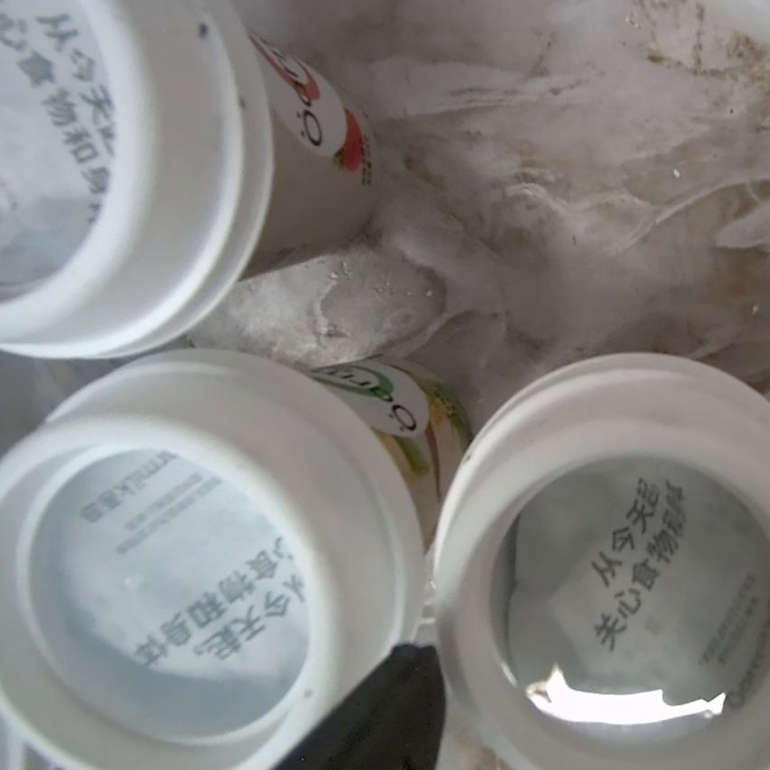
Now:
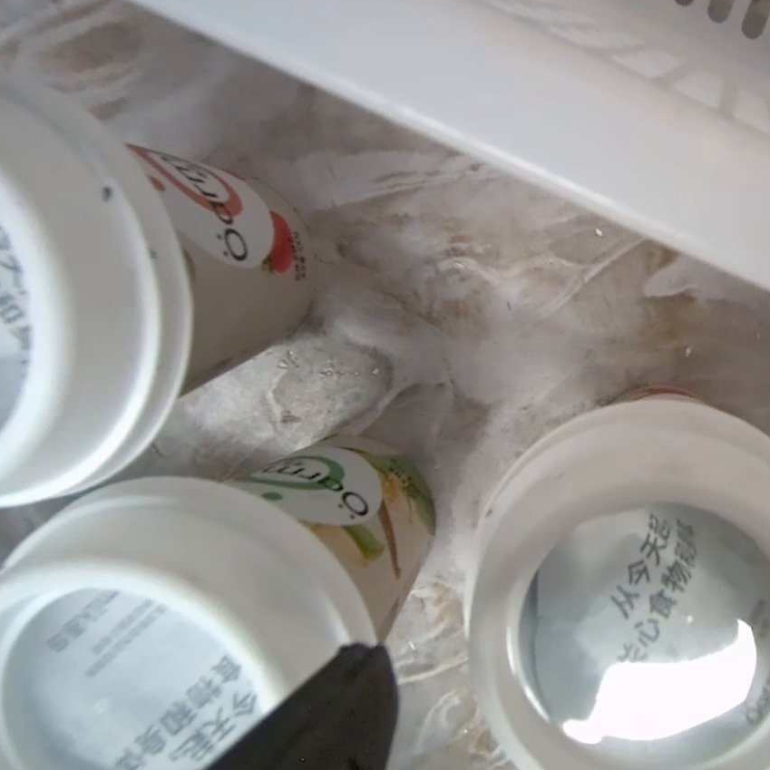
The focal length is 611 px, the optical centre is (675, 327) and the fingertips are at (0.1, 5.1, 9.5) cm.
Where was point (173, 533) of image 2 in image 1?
[234, 405]
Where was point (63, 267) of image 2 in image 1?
[154, 95]
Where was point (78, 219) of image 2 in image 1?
[173, 49]
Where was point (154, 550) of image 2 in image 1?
[213, 419]
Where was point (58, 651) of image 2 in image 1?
[91, 522]
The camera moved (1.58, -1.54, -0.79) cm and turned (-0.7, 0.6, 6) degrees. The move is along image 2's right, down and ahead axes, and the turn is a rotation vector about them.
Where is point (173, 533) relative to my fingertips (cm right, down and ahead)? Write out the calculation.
Same point in image 1: (234, 405)
Lens distortion: small, but non-square pixels can throw off triangulation
Depth: about 10.5 cm
Right of the camera: about -8.6 cm
Down from the camera: about 3.3 cm
From the fingertips = (right, down, depth) - fingertips = (-8.6, 3.3, 10.5) - (0.1, 5.1, 9.5) = (-8.7, -1.8, 1.0) cm
Is that point where the fingertips would close? no
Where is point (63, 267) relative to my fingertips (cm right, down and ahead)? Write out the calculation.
Same point in image 1: (154, 95)
Lens distortion: small, but non-square pixels can throw off triangulation
Depth: about 9.4 cm
Right of the camera = (x - centre x) * depth / focal length = (63 - 675) * 9.4 / 611 = -9.4 cm
Down from the camera = (y - centre y) * depth / focal length = (267 - 327) * 9.4 / 611 = -0.9 cm
From the fingertips = (right, down, depth) - fingertips = (-9.4, -0.9, 9.4) - (0.1, 5.1, 9.5) = (-9.5, -6.0, -0.1) cm
Is that point where the fingertips would close? no
